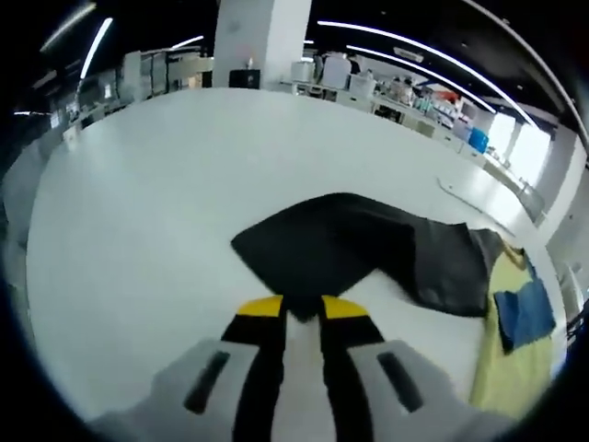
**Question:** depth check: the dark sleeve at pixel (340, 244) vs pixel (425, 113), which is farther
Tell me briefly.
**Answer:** Pixel (425, 113).

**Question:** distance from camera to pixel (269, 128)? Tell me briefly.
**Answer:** 0.382 m or so.

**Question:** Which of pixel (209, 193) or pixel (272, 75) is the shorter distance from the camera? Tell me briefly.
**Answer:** Pixel (209, 193) is closer.

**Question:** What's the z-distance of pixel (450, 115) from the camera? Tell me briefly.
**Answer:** I'd estimate 3.644 m.

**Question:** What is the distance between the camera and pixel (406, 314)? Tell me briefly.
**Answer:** Around 0.125 m.

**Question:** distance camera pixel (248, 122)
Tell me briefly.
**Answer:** About 0.401 m from the camera.

